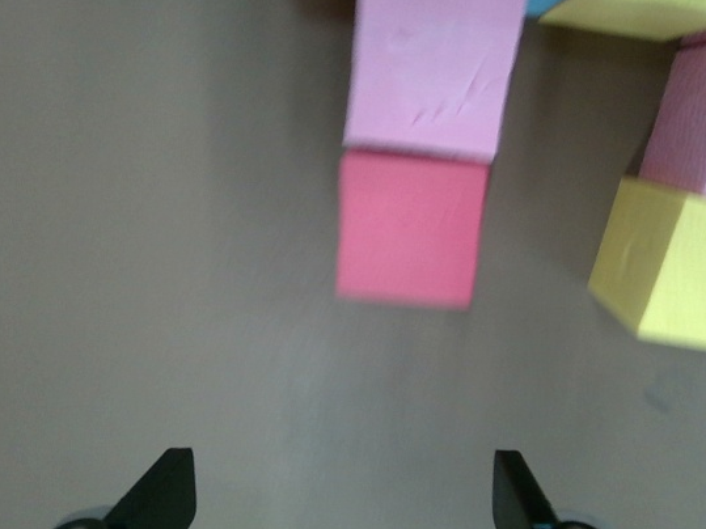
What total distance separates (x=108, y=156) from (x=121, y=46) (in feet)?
0.177

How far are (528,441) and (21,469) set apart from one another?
0.330m

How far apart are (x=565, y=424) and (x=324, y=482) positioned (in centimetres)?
15.5

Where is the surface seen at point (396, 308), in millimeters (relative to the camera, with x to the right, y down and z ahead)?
(24, 25, 281)

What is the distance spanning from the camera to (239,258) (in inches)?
11.03

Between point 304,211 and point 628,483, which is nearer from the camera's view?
point 304,211

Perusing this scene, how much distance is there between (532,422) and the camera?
0.968 feet

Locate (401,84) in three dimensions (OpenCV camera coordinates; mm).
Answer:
(18, -67, 191)

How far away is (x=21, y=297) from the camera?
29.9 cm

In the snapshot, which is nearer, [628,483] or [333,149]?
[333,149]

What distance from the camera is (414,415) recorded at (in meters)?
0.300

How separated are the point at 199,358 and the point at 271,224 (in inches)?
3.70

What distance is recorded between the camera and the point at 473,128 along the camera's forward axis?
0.635 feet

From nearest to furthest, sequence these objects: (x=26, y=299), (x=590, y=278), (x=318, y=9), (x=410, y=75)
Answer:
(x=410, y=75)
(x=318, y=9)
(x=590, y=278)
(x=26, y=299)

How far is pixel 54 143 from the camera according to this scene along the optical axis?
270 mm

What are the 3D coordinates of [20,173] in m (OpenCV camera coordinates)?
(-0.175, -0.048, 0.276)

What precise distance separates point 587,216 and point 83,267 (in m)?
0.275

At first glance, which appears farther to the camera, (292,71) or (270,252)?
(270,252)

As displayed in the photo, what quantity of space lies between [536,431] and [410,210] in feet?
0.578

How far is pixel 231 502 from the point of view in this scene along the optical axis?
332 mm

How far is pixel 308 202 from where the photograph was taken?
268 mm

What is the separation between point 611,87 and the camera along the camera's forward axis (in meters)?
0.239

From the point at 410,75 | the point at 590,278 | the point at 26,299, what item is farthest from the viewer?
the point at 26,299
